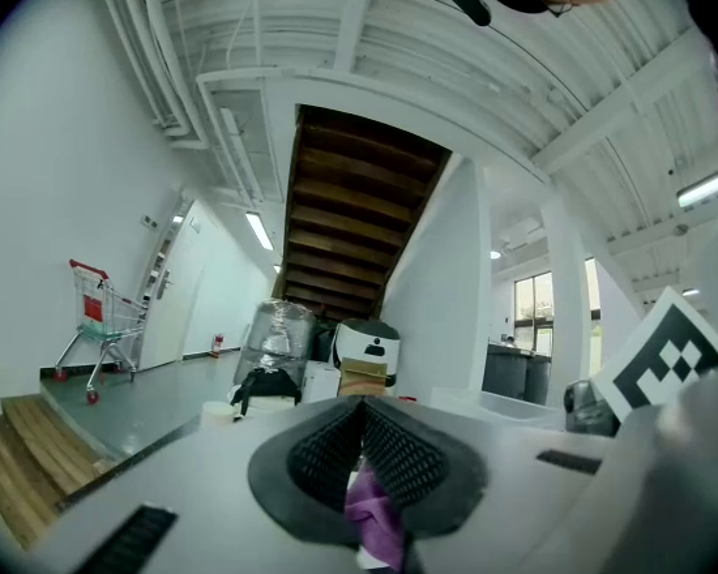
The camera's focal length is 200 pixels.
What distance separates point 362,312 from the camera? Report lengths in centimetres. 267.7 cm
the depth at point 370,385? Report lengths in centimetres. 120.5 cm
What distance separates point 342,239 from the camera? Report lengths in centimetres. 211.0 cm
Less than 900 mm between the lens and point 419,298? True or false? False
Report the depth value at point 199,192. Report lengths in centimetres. 195.0 cm
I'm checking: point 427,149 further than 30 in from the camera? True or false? True
